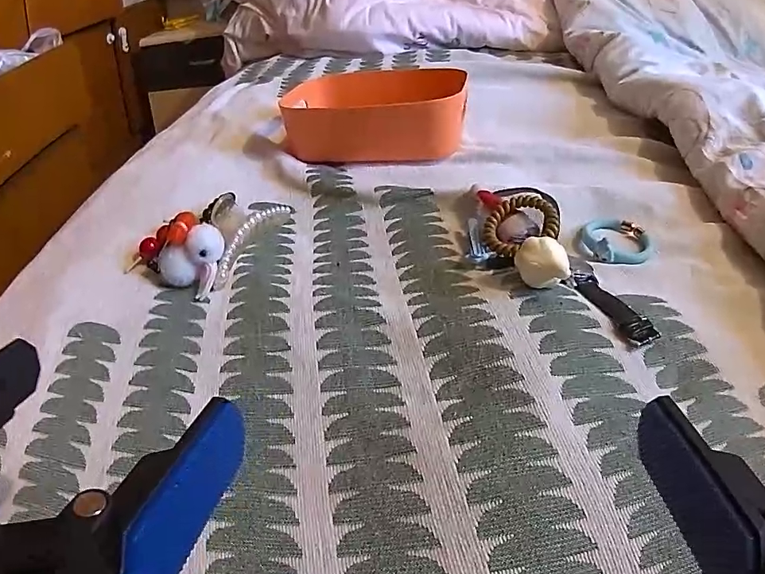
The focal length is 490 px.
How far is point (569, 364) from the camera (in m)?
0.27
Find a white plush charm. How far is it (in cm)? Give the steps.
Pixel: (542, 261)
Opposite edges: (515, 266), (569, 257)
Apparent span = √((569 - 515)² + (266 - 257)²) = 55 px
Actual span ≈ 3.4 cm
Depth = focal length × actual span / apparent span = 490 × 3.4 / 55 = 30.3 cm
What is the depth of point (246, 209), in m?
0.43
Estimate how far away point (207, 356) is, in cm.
28.7
